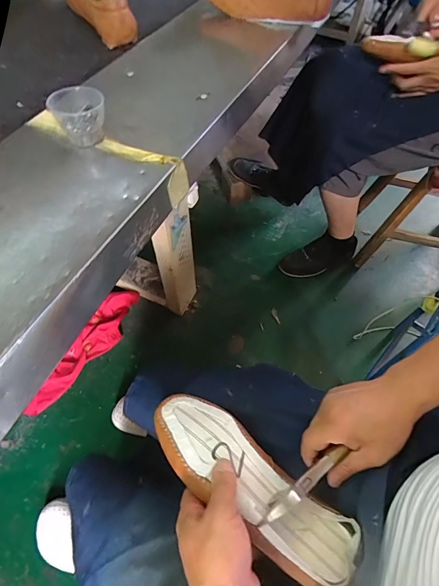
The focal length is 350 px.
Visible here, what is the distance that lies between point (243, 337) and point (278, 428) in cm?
64.5

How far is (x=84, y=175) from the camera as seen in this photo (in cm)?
42.7

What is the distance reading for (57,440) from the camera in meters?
0.922

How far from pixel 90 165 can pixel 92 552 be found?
0.449 metres

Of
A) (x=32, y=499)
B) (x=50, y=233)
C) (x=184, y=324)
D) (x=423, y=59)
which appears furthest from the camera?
(x=184, y=324)

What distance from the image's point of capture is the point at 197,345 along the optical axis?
3.444 ft

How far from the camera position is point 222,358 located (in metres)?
1.036

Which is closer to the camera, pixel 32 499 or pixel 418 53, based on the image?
pixel 418 53

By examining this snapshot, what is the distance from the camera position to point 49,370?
0.342 metres

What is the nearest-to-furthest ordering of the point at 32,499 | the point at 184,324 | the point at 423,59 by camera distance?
the point at 423,59, the point at 32,499, the point at 184,324

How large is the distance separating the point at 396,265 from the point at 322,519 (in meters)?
1.042

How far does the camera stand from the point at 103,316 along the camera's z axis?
3.511 ft

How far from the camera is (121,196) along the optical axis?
0.408 metres

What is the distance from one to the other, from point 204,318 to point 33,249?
2.450ft

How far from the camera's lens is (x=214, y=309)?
110.7cm

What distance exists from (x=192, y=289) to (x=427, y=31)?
2.752 ft

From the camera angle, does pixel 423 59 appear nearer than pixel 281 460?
No

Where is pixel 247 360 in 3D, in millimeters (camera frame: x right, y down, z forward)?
(83, 197, 1033)

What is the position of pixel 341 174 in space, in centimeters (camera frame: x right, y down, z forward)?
(30.1, -29.2, 85.8)

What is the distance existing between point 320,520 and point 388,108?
831 mm

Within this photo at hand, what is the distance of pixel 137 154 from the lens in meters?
0.446

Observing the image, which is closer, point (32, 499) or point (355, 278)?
point (32, 499)

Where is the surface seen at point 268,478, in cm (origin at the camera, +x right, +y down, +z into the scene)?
(5.2, 19.4, 37.4)
